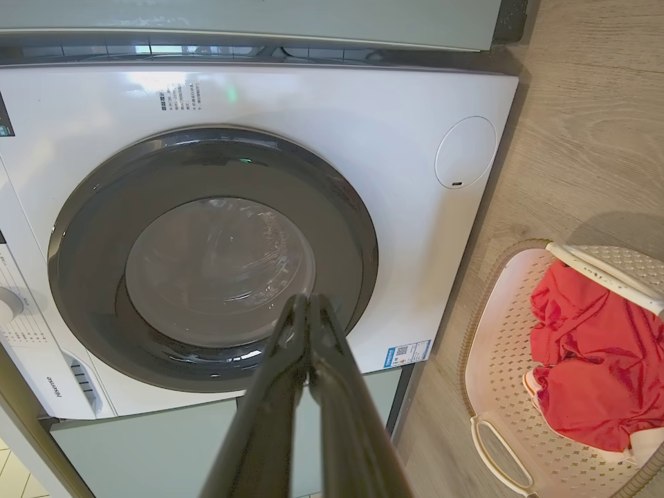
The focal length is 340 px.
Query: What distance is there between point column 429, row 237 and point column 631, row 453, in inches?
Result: around 15.1 in
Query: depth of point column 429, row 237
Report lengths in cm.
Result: around 63.0 cm
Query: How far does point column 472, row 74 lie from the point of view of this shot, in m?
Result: around 0.509 m
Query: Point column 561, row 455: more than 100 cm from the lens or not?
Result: no
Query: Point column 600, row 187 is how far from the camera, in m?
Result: around 0.464 m
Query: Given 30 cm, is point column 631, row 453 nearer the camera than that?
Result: no
